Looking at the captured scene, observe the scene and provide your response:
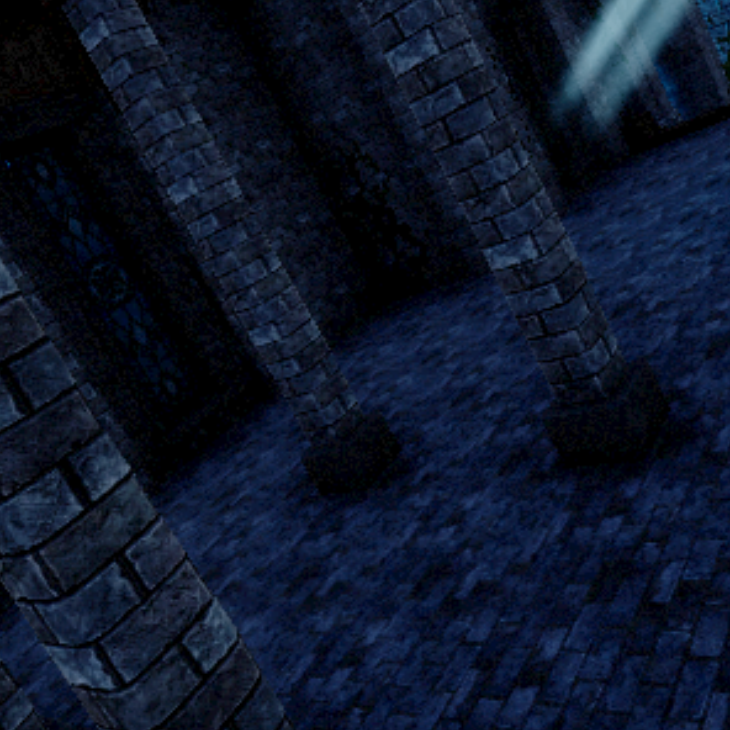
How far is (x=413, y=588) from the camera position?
610 cm

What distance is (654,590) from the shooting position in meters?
4.73

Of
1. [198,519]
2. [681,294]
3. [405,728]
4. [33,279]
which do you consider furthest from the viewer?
[33,279]

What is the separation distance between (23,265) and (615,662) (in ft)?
32.0

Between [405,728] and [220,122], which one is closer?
[405,728]

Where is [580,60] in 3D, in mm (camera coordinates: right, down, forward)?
(4960, -7021, 17289)

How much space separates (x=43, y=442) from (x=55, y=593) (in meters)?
0.53

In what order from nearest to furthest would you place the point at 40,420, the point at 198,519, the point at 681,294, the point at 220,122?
the point at 40,420 < the point at 681,294 < the point at 198,519 < the point at 220,122

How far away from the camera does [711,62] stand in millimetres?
23886

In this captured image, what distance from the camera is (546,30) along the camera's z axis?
1679 centimetres

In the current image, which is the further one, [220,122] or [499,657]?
[220,122]

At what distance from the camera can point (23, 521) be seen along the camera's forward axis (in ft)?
9.43

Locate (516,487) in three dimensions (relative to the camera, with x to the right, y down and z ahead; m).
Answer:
(1.27, 0.98, 6.65)

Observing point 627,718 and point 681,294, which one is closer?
point 627,718

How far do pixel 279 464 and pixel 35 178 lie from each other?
5853mm

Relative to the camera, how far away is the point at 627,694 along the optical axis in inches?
164

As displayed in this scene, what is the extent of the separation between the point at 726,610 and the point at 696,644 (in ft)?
0.89

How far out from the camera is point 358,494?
26.8 ft

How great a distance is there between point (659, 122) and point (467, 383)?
13.7 meters

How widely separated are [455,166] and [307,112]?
9.89 meters

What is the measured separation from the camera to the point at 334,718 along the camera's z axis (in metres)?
5.22

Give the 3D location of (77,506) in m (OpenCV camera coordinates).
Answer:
(-1.04, 0.50, 2.99)

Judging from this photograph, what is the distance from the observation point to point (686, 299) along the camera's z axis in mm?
8395
